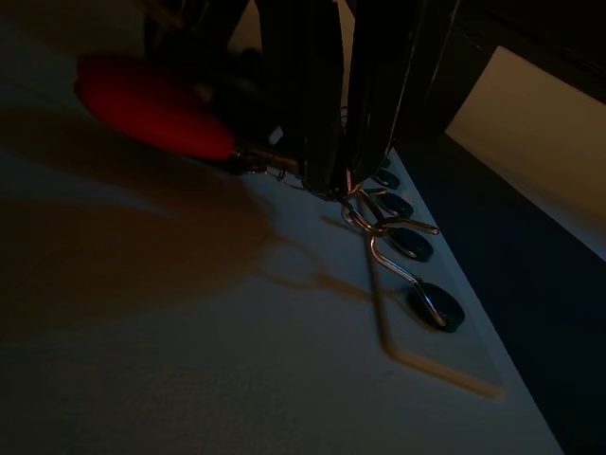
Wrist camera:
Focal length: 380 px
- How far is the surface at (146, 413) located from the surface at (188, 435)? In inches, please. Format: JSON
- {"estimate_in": 0.5}
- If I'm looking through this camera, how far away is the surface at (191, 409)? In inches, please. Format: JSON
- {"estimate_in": 3.9}
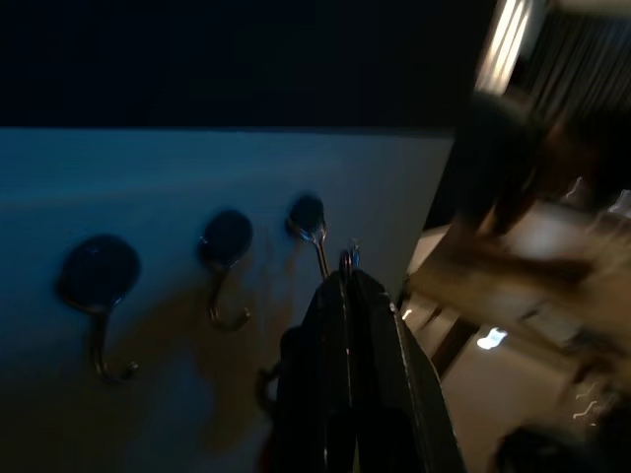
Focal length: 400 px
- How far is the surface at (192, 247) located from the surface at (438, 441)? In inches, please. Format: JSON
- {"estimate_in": 3.2}
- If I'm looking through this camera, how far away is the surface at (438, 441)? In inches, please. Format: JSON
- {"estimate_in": 2.6}
